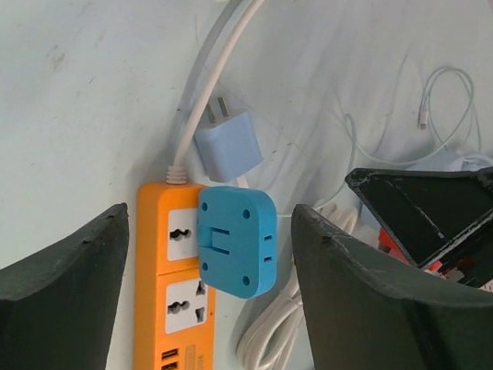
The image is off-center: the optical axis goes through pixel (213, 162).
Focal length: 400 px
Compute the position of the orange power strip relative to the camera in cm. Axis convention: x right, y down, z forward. (-2.6, 8.9, 26.4)
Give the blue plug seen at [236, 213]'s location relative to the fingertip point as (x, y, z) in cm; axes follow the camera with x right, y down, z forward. (1.5, 1.1, 9.0)
